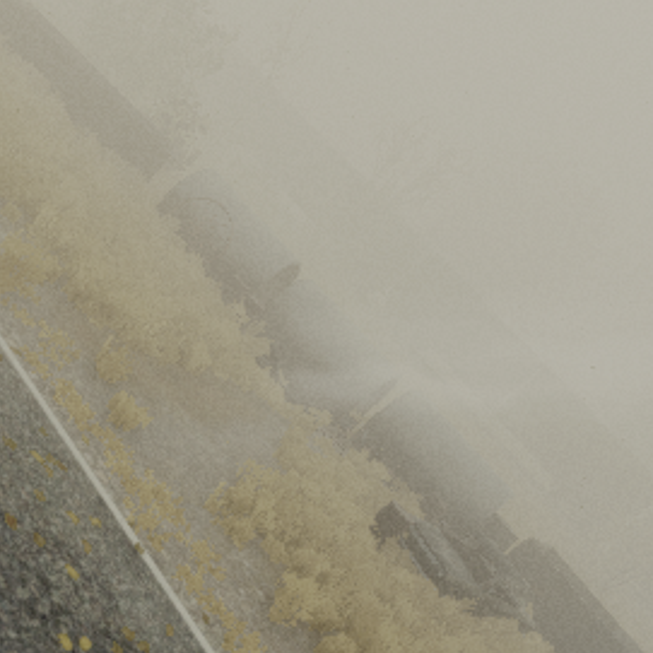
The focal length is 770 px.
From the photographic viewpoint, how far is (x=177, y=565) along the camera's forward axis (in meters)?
7.72

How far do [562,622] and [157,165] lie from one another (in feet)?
53.5

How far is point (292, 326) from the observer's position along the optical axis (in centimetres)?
2012

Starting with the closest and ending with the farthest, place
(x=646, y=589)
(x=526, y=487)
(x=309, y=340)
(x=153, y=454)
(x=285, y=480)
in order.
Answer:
(x=153, y=454) → (x=285, y=480) → (x=309, y=340) → (x=526, y=487) → (x=646, y=589)

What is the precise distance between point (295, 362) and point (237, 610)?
1147 cm

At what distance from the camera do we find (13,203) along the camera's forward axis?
12646 millimetres

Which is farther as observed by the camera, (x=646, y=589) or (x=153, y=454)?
(x=646, y=589)

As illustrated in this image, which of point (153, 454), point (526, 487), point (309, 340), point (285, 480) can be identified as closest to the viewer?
point (153, 454)

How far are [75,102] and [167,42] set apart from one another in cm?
1045

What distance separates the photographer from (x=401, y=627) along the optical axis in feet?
34.9

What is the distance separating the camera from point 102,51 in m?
32.5

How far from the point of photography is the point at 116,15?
105 feet

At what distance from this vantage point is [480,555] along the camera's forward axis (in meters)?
17.0

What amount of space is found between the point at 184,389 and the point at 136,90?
2180 centimetres

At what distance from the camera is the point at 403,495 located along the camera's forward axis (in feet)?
59.4

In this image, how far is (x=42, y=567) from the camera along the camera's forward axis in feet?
18.1

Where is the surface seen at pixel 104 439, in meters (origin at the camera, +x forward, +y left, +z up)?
(8.48, 2.56, -1.30)

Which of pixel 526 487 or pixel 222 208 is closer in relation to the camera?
pixel 222 208

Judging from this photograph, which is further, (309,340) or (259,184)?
(259,184)
